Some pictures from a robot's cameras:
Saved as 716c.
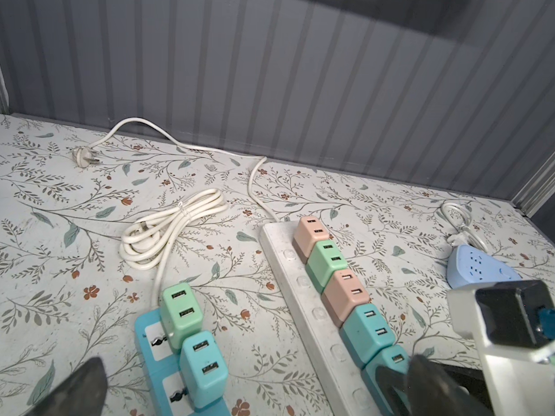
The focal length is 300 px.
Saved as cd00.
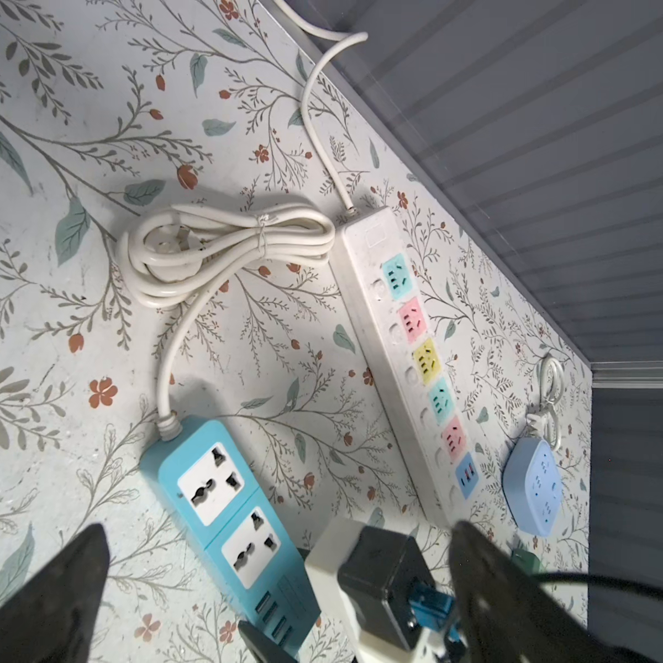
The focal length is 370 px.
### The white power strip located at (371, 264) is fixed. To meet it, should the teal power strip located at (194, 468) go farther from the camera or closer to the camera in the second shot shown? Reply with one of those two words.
farther

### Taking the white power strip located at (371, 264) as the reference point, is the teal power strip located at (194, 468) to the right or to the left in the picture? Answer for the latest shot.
left

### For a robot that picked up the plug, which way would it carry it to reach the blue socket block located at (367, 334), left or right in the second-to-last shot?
right

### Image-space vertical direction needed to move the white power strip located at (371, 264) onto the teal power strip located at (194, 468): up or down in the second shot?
down

